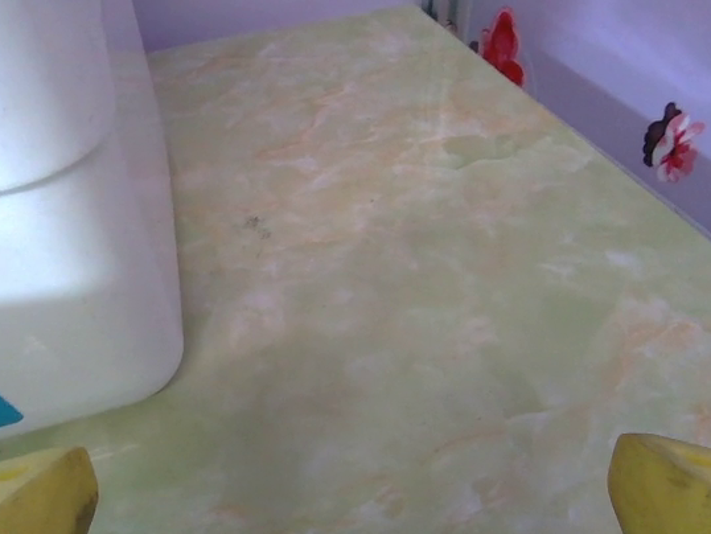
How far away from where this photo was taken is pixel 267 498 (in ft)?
0.520

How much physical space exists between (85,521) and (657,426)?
0.561ft

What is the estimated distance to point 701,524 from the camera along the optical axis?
2.85 inches

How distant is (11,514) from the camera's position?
71 mm

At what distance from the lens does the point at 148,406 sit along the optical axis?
180 mm

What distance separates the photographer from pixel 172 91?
33.9 cm

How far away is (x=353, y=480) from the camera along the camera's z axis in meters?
0.162

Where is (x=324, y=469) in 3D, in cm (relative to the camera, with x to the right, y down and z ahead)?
(-1.0, 6.5, 16.5)

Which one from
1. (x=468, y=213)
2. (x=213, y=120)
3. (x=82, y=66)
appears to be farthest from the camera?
(x=213, y=120)

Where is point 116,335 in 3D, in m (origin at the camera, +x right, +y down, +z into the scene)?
(-0.069, 0.020, 0.147)

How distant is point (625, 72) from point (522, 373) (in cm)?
24.2

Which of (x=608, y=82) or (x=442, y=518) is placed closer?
(x=442, y=518)

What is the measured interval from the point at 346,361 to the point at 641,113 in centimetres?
26.2

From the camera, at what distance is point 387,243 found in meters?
0.235

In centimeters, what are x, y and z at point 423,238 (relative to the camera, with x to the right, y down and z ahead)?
(3.1, -1.3, 23.8)

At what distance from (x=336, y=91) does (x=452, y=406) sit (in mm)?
228

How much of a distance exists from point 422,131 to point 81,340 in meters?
0.219

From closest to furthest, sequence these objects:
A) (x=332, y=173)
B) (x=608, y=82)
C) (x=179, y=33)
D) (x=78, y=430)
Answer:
1. (x=78, y=430)
2. (x=332, y=173)
3. (x=608, y=82)
4. (x=179, y=33)

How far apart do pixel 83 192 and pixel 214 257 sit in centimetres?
11.6

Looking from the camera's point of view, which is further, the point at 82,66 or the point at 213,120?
the point at 213,120

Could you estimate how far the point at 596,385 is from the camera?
0.184 meters

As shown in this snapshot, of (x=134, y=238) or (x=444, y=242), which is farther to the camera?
(x=444, y=242)

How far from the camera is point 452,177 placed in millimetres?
268
